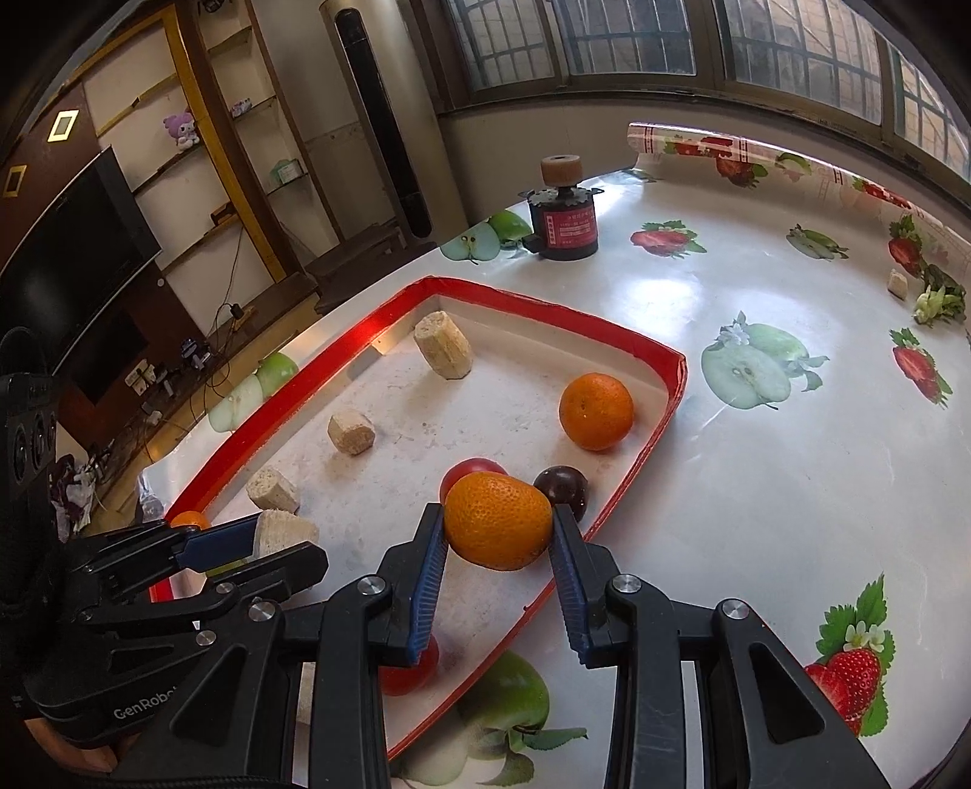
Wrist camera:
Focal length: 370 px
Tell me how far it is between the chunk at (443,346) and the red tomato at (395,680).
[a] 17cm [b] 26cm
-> [a]
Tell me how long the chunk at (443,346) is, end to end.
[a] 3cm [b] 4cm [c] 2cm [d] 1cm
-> [b]
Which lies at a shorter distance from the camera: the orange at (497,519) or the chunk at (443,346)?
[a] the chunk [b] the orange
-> [b]
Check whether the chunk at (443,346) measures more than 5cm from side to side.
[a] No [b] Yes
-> [a]
